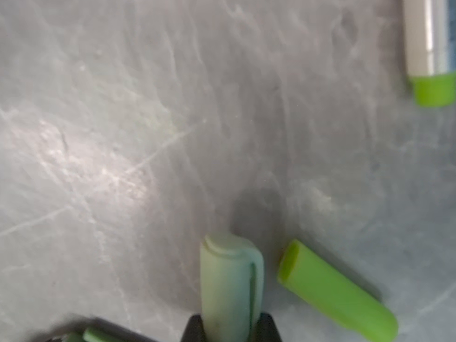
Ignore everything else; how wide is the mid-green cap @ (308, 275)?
Just about 12 mm.
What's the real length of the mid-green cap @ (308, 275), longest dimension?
It's about 43 mm long.
